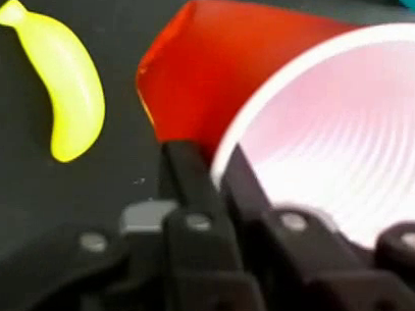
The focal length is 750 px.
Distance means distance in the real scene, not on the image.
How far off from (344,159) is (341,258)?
0.10 m

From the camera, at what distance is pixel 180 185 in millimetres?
146

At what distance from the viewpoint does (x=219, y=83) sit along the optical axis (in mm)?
176

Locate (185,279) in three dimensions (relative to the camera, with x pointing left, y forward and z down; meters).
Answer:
(0.003, 0.106, 0.017)

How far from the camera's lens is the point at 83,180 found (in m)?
0.45

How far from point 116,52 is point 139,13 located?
0.084 feet

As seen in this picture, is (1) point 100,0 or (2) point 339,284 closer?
(2) point 339,284

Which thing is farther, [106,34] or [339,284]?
[106,34]

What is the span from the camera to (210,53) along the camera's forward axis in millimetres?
196

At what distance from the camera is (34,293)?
0.10 meters

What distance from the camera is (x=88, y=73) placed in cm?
39.9

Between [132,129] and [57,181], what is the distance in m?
0.06

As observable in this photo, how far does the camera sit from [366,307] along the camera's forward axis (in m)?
0.10

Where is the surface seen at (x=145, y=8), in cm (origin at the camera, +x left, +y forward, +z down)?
(3.5, 41.7, -8.2)

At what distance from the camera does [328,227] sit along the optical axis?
135 millimetres

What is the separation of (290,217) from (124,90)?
309 mm

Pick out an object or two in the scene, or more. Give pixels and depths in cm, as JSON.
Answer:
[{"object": "red cup", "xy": [234, 60], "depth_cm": 18.0}, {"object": "yellow toy banana", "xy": [66, 78], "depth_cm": 39.5}]
